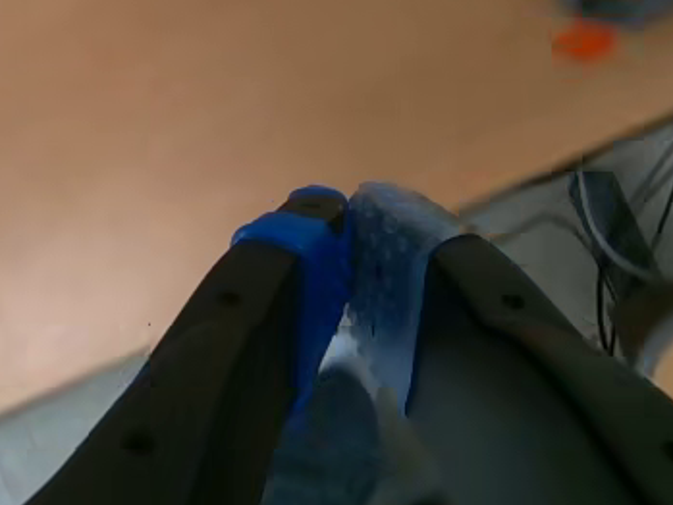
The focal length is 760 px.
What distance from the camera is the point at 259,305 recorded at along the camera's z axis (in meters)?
0.09

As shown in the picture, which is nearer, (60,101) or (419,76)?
(419,76)

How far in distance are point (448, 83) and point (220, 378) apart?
33.1 cm

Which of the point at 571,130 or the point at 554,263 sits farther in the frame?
the point at 554,263

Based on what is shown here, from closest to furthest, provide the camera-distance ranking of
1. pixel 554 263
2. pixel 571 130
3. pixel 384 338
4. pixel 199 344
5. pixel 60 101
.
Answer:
pixel 199 344 < pixel 384 338 < pixel 571 130 < pixel 60 101 < pixel 554 263

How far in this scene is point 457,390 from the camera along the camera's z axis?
3.88 inches

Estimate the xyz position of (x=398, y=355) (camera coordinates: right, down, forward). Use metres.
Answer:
(0.009, 0.015, 0.118)

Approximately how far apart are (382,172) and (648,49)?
0.14 m

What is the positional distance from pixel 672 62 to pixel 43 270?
36.6cm

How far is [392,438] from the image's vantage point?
114.9 cm

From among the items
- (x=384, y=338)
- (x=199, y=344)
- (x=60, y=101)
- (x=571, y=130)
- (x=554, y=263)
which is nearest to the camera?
(x=199, y=344)

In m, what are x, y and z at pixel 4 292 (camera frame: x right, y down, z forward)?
(-0.209, 0.025, 0.467)

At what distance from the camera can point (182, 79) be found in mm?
417

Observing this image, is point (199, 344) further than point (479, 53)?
No

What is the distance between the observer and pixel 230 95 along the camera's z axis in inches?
16.22

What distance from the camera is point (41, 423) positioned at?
4.316 feet

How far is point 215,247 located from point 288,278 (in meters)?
0.33

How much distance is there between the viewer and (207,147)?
0.42 m

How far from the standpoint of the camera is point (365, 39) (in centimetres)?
39.1

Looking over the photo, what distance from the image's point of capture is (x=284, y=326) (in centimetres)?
10.0

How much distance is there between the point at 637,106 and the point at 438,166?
0.323ft

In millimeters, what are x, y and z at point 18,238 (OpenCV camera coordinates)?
(-198, -9, 458)

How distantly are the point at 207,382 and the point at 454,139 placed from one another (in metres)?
0.33
